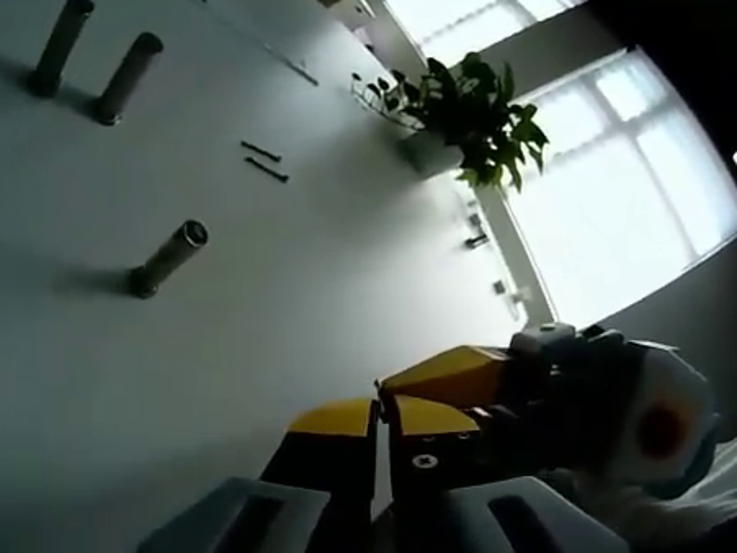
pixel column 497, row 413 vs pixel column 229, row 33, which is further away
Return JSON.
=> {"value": "pixel column 229, row 33"}
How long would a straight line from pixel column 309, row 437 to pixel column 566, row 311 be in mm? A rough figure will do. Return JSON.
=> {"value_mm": 2497}
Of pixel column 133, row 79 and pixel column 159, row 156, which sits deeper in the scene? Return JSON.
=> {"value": "pixel column 159, row 156"}
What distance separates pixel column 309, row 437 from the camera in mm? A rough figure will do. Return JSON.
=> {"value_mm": 86}
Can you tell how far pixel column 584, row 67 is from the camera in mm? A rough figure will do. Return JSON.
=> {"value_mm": 1984}
